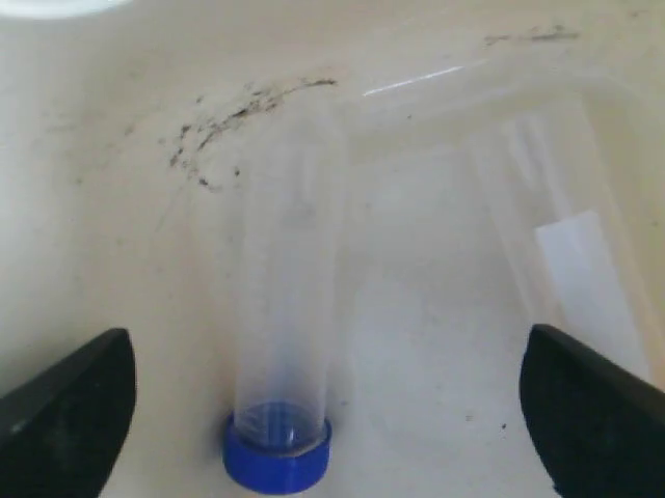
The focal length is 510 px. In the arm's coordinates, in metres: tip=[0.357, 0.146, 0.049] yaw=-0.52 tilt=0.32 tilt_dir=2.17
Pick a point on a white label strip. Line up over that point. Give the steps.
White label strip: pixel (582, 270)
Where the gripper would land: (365, 302)
Offset right in the image ~ 0.061 m
Offset up in the image ~ 0.016 m
Image right, in the arm's axes = (cos(yaw), sin(yaw)) = (cos(-0.52), sin(-0.52)) = (0.868, -0.497)
Image up, in the arm's axes = (-sin(yaw), cos(yaw)) = (0.497, 0.868)
Move = offset right * image right + offset up * image up = 0.061 * (0.868, -0.497) + 0.016 * (0.497, 0.868) = (0.061, -0.016) m
Target = tip + move = (0.357, 0.146) + (0.061, -0.016) = (0.418, 0.130) m
Length of the move = sqrt(0.061**2 + (-0.016)**2) = 0.063 m
Lined up to begin with (within 0.02 m)? 0.063 >= 0.02, so no
